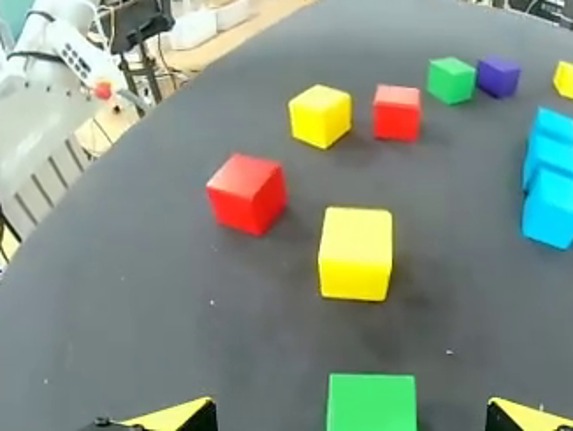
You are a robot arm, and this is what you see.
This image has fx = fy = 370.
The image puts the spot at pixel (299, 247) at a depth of 196 millimetres.
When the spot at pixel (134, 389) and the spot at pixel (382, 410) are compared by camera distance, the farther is the spot at pixel (134, 389).
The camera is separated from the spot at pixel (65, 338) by 178 millimetres.
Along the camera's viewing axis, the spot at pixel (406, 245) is 187 millimetres out.
